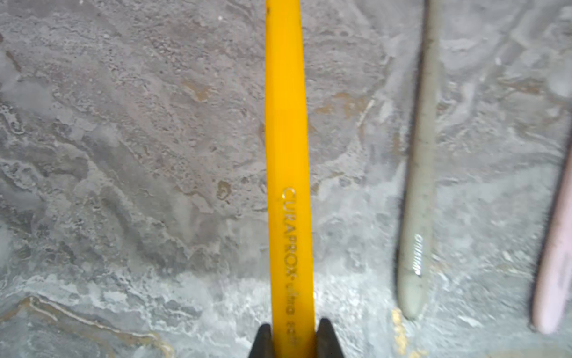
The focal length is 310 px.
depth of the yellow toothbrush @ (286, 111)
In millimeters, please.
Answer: 79 mm
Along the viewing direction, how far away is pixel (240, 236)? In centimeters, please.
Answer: 16.0 cm
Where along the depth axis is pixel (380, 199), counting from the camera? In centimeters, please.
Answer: 16.2 cm
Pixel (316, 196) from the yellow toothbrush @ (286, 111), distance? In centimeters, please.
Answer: 8.7 cm
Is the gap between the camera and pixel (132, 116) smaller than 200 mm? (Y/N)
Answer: Y
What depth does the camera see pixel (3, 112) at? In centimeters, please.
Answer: 14.9 cm
